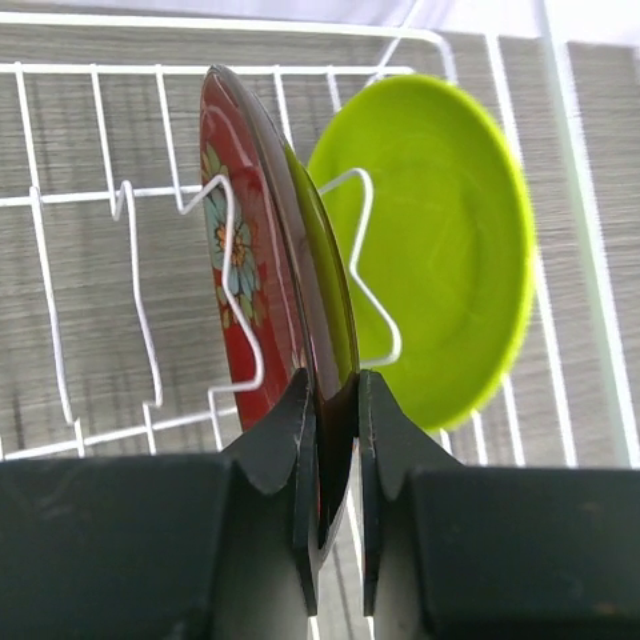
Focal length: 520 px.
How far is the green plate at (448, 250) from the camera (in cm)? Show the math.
Actual size ≈ 13.5 cm
Edges: (383, 80), (492, 392)
Size in pixels = √((492 − 383)² + (392 − 80)²) = 330 px
Depth = focal length × actual size / size in pixels = 520 × 13.5 / 330 = 21.3 cm
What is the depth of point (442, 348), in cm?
21.5
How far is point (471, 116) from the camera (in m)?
0.18
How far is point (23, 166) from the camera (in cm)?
24.8
